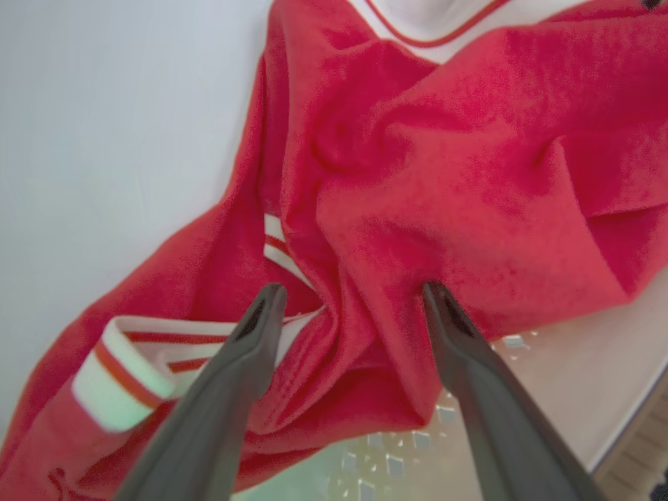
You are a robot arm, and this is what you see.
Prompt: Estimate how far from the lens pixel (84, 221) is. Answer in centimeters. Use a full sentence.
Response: The camera sees pixel (84, 221) at a depth of 14.0 cm.

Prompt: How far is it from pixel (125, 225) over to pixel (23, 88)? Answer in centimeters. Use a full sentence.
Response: Pixel (125, 225) and pixel (23, 88) sit about 6.2 cm from each other.

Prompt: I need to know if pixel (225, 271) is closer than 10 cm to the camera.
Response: no

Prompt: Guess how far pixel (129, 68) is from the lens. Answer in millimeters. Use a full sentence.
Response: Measured from the camera, pixel (129, 68) is 144 mm away.

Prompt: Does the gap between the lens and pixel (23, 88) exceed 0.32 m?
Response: no

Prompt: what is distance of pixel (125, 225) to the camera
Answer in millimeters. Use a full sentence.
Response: Pixel (125, 225) appears at a camera distance of 146 mm.

